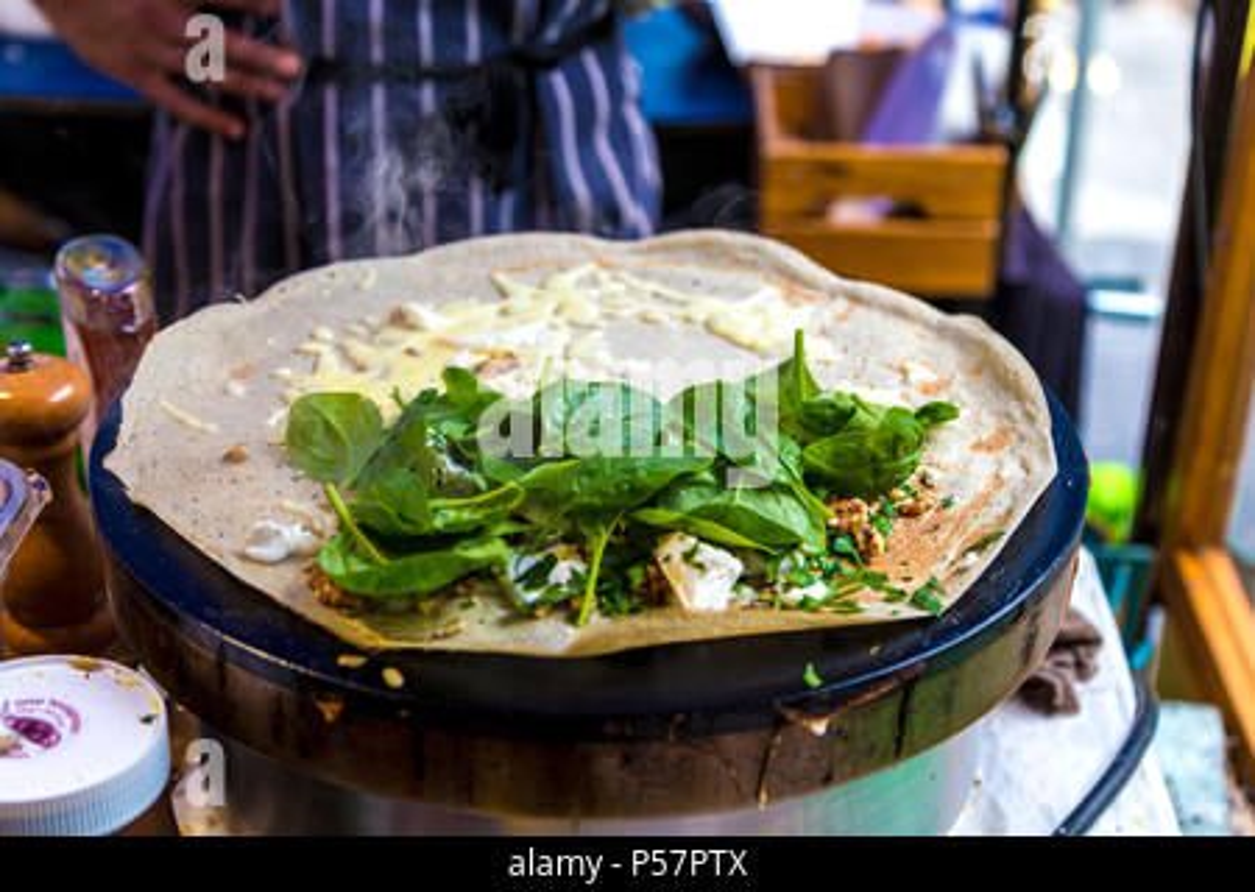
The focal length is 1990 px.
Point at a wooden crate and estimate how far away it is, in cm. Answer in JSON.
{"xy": [871, 171], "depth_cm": 146.9}
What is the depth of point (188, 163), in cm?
120.9
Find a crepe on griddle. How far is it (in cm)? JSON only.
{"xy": [358, 308], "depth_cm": 97.8}
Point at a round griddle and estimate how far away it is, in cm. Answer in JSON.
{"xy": [601, 698], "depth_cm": 71.4}
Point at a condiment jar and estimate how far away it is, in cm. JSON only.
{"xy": [104, 313], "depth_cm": 93.4}
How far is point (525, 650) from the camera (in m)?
0.734
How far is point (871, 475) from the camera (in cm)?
81.8
